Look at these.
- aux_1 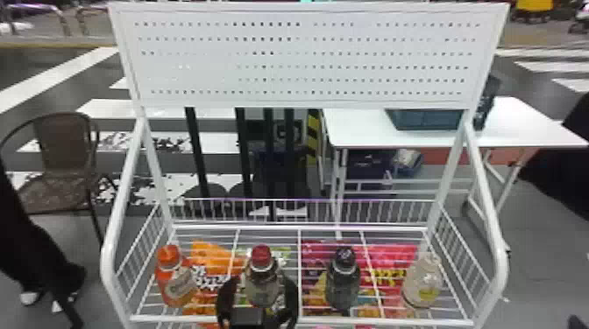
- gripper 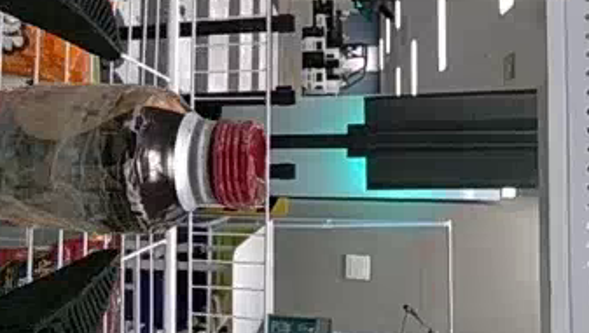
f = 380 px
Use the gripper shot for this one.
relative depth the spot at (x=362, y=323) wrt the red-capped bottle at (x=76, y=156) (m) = 1.9
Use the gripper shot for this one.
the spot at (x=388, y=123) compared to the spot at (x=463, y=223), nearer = spot at (x=388, y=123)
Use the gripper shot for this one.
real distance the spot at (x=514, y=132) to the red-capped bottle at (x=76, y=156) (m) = 1.3
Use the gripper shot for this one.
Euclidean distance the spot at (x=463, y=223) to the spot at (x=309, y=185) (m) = 0.8
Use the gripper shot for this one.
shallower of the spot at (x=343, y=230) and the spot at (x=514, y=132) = spot at (x=514, y=132)
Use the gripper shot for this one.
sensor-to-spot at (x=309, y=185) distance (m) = 2.1
